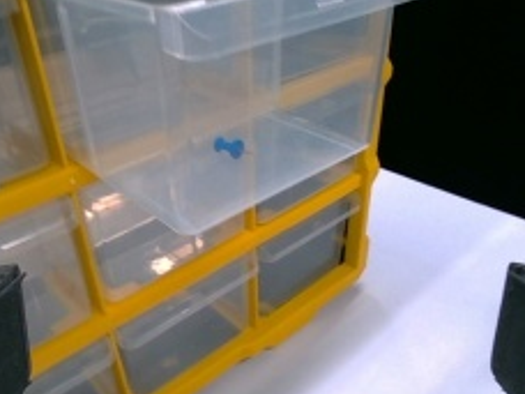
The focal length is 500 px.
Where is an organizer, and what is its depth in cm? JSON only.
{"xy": [201, 130], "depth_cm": 16.8}
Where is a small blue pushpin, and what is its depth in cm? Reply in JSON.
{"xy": [233, 146], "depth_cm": 18.0}
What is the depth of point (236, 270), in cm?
35.1
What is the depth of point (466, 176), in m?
1.259
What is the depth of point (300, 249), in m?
0.416
